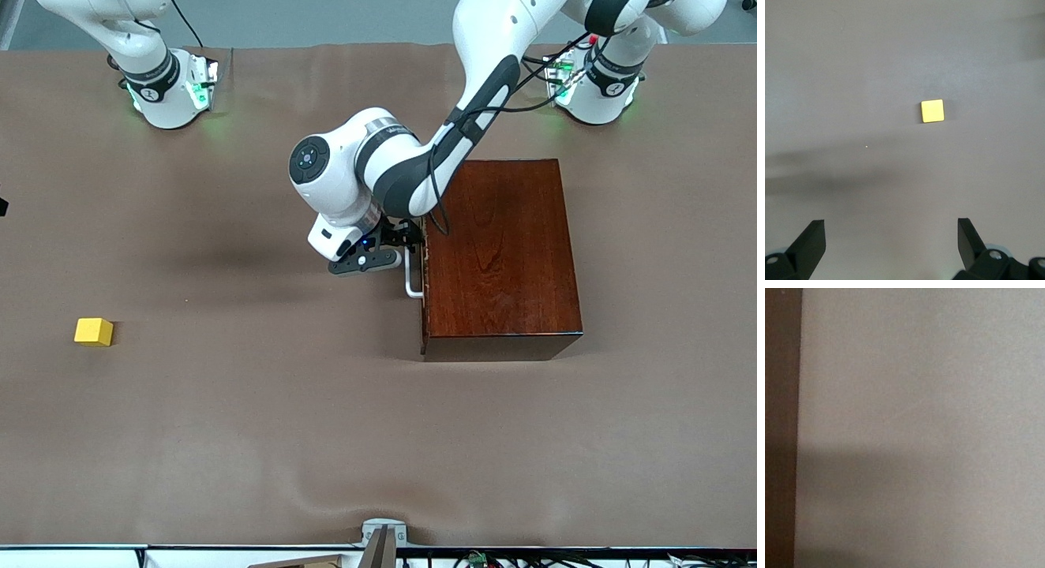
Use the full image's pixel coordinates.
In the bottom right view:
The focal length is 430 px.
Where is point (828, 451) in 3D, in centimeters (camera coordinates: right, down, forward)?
(-4.6, 1.4, 26.1)

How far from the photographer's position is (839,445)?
259mm

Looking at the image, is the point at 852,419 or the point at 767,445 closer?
the point at 767,445

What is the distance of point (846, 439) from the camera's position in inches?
10.18

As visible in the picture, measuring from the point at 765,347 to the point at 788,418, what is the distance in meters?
0.05

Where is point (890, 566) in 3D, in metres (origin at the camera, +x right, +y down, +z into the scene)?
(-0.009, 0.083, 0.255)

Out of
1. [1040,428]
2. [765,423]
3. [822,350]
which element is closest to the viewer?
[765,423]

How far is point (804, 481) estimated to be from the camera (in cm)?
26.4

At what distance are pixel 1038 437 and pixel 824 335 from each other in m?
0.13

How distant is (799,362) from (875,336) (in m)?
0.05

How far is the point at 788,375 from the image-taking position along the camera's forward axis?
0.24 meters

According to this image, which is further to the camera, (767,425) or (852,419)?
(852,419)

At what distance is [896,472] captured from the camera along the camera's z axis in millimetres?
254

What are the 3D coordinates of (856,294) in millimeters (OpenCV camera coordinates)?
(-29, -76, 255)

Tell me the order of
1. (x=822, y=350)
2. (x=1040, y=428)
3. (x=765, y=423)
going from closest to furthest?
(x=765, y=423)
(x=1040, y=428)
(x=822, y=350)

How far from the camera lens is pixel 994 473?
24.4 centimetres

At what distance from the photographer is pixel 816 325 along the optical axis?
0.26 metres

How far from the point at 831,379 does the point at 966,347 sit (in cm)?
7.9

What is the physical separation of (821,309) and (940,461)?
113mm

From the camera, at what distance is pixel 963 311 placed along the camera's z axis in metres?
0.24

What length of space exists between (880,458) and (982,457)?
5.7 cm

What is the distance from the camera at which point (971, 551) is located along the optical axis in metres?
0.25
